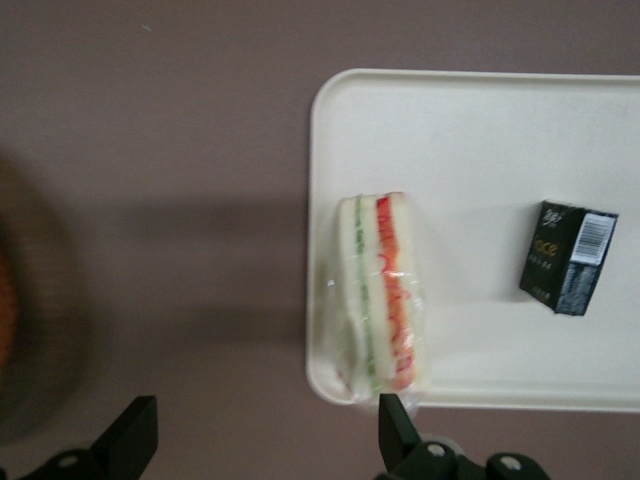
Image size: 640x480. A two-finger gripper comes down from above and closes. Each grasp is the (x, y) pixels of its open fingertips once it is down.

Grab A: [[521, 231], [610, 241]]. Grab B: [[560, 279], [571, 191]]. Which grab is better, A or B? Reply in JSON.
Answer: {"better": "A", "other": "finger_hits_object"}

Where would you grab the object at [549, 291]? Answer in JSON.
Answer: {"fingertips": [[511, 248], [612, 250]]}

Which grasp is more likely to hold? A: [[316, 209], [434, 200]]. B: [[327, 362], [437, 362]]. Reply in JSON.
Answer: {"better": "B", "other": "slips"}

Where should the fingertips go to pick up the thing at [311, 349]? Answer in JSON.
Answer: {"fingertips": [[328, 341], [440, 338]]}

